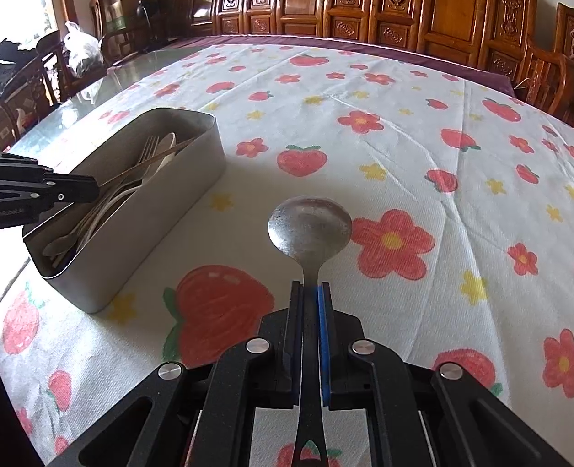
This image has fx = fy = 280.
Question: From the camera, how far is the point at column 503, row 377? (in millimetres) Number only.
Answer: 125

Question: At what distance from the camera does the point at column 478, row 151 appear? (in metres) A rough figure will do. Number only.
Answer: 0.27

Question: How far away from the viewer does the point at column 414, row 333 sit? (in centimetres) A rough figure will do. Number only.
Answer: 16

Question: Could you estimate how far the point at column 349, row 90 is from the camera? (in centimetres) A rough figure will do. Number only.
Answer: 38

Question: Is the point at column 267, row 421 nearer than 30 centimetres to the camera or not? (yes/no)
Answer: Yes

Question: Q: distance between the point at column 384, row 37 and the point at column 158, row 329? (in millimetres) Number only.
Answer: 1278

